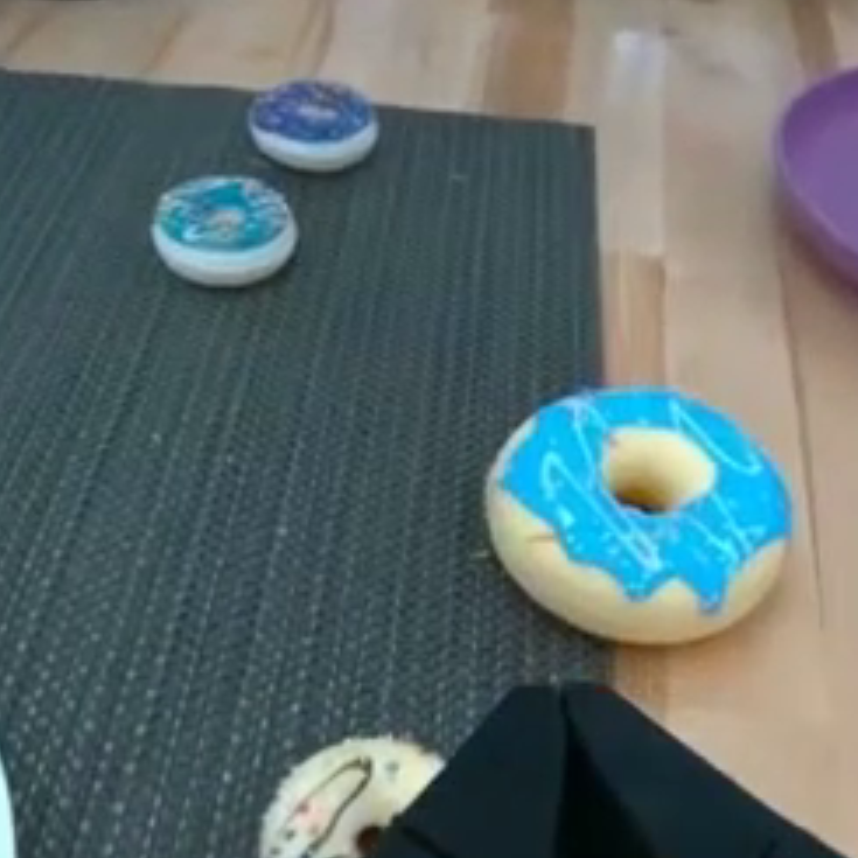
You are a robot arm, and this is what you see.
Seen from the camera, which direction should I sweep my arm to get from the cream donut seen at (351, 789) over to the teal-and-cream donut seen at (639, 499): left or right? Answer in JSON.
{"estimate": "right"}
If I poke the teal-and-cream donut seen at (639, 499) on its right side, will it slide toward the centre of the photo? Answer in JSON.
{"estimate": "yes"}
